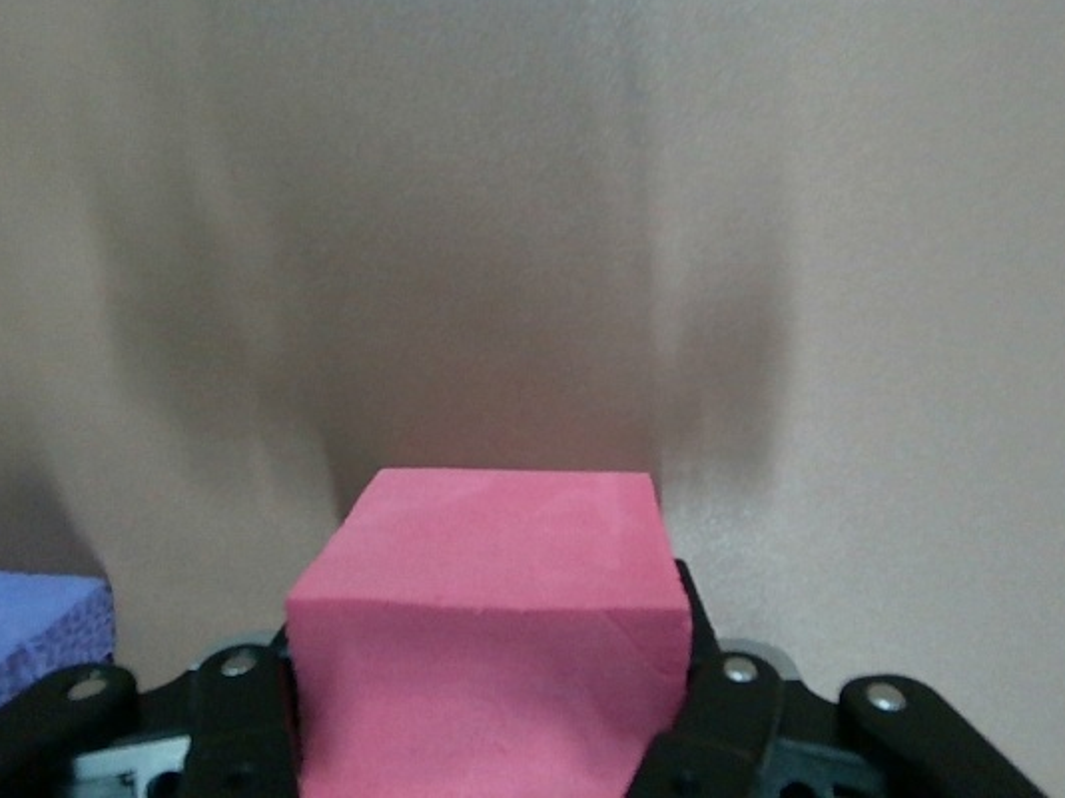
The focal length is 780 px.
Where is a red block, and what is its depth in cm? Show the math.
Pixel: (487, 627)
Endpoints: (290, 633), (689, 633)
Span in the image = 689 − 290 = 399 px
Real span ≈ 5.9 cm
Depth = focal length × real span ÷ span in the image = 780 × 5.9 ÷ 399 = 11.5 cm
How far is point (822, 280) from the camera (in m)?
0.16
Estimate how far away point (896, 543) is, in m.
0.17
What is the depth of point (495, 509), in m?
0.14
